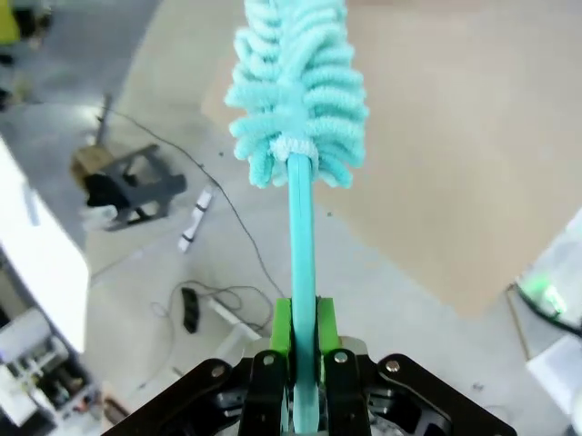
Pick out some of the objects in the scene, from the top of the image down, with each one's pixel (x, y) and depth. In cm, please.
cardboard box: [86, 161]; 174.7 cm
brown cardboard sheet: [473, 166]; 42.4 cm
white table: [51, 267]; 97.3 cm

